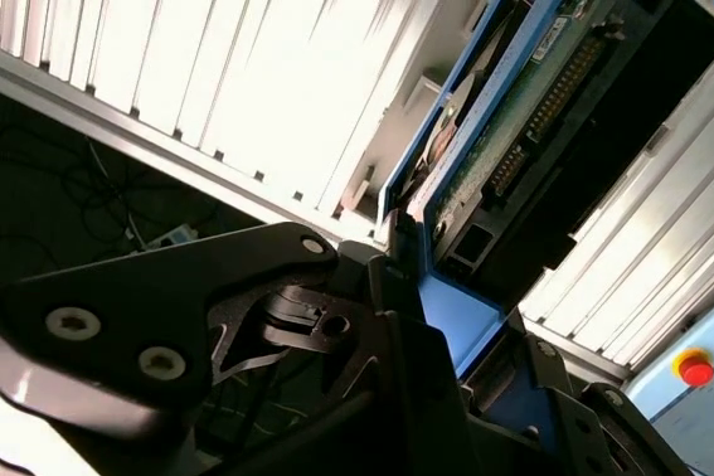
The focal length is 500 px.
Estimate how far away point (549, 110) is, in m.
0.12
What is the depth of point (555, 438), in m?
0.09
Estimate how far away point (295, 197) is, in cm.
47.7
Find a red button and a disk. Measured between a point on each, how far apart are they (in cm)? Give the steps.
Red button: at (694, 369), depth ≈ 48.8 cm
Disk: at (510, 145), depth ≈ 12.0 cm
Difference across the image ≈ 28.4 cm
Depth difference = 48.8 - 12.0 = 36.8 cm
Total distance = √(difference across the image² + depth difference²) = √(28.4² + 36.8²) = 46.5 cm
